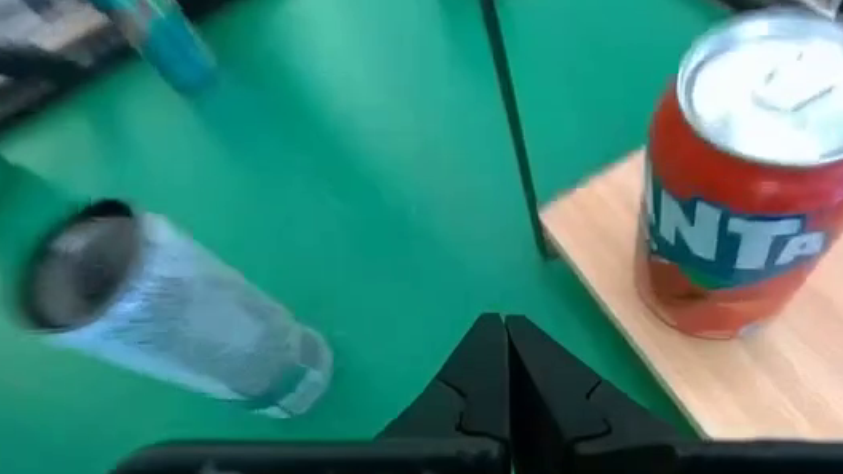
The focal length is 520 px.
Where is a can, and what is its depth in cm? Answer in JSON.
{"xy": [776, 134], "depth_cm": 13.3}
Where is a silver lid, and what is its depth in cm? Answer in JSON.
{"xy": [791, 88], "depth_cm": 14.0}
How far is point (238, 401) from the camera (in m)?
0.261
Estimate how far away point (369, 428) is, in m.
0.294
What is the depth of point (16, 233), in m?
0.457
